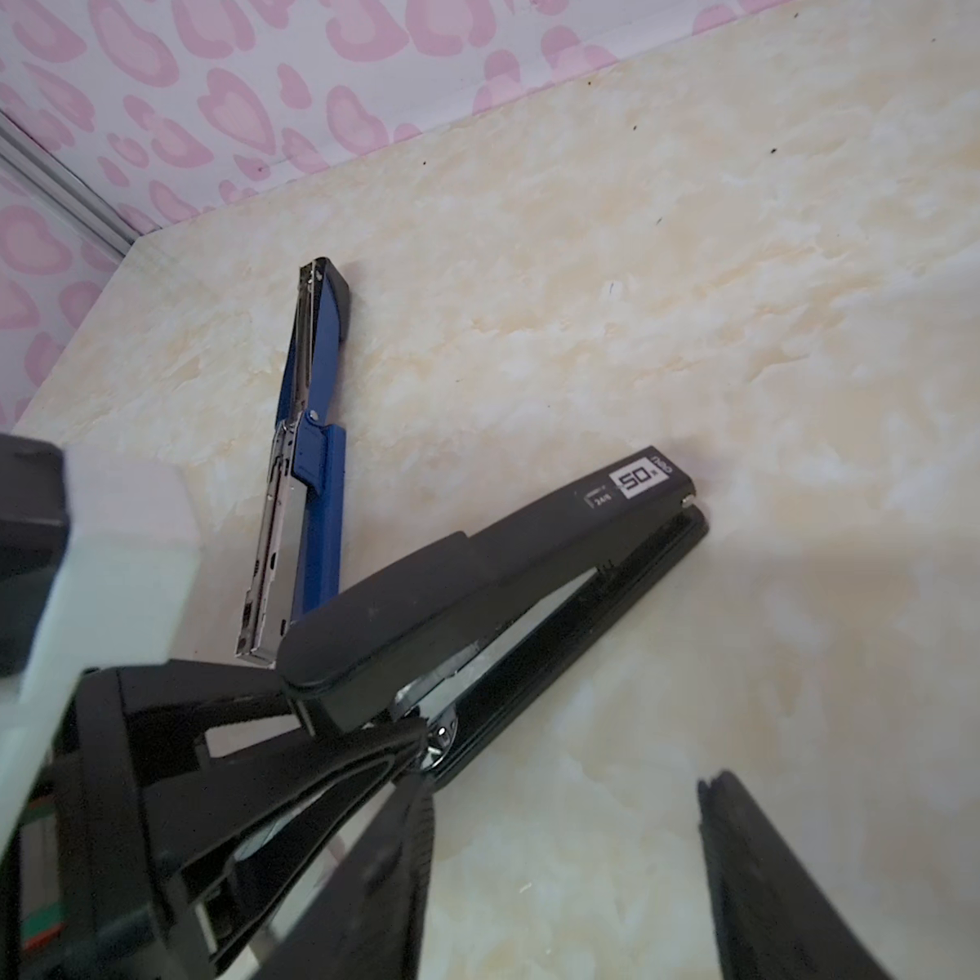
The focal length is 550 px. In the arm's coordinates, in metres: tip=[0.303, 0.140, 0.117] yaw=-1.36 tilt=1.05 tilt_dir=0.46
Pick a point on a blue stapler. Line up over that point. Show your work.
Blue stapler: at (291, 569)
Where the gripper would land: (690, 819)
Gap right in the picture ≈ -0.184 m
Gap up in the picture ≈ 0.107 m
Picture right, in the arm's axes = (cos(yaw), sin(yaw)) = (cos(-1.36), sin(-1.36)) = (0.209, -0.978)
Picture up, in the arm's axes = (-sin(yaw), cos(yaw)) = (0.978, 0.209)
Move = gap right · picture right + gap up · picture up = -0.184 · (0.209, -0.978) + 0.107 · (0.978, 0.209) = (0.066, 0.202) m
New position = tip + move = (0.303, 0.140) + (0.066, 0.202) = (0.369, 0.342) m
Distance to move = √(0.066² + 0.202²) = 0.213 m
Lined up before moving (within 0.02 m)? 0.213 ≥ 0.02, so no
